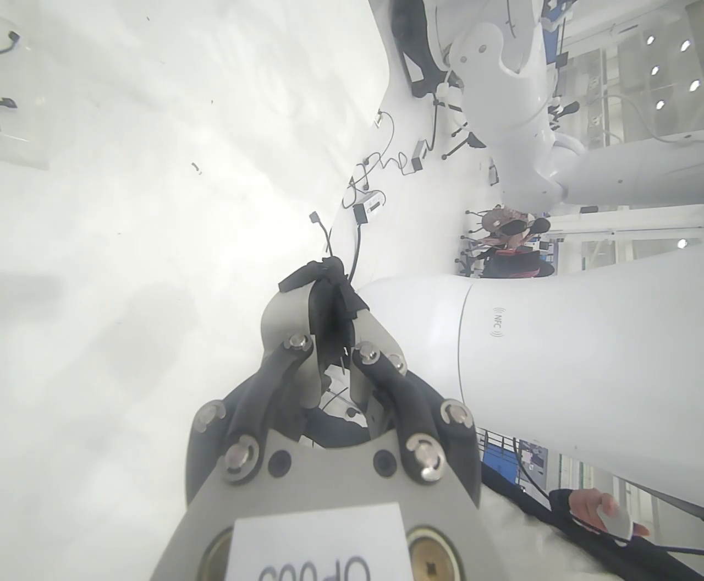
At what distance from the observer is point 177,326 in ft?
0.848

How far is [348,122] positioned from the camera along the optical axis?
45.4 centimetres

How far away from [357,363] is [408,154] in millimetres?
2477

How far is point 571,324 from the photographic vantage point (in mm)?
255

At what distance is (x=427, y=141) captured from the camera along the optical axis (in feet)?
8.047

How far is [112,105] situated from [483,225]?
4.026m

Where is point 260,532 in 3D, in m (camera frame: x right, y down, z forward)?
(-0.015, 0.047, 0.047)

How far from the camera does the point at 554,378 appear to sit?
250 mm

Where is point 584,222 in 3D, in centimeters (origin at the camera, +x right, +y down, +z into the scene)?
(354.8, -96.1, 354.3)

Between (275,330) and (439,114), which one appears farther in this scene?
(439,114)

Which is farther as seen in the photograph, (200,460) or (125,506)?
(125,506)

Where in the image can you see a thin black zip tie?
(325, 236)

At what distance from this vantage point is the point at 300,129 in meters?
0.368

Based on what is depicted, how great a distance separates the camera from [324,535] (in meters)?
0.047

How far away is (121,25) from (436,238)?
2.968 metres

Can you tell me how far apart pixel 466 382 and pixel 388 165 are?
6.378ft

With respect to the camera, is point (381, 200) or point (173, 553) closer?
point (173, 553)

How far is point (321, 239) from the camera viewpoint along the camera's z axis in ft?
1.369
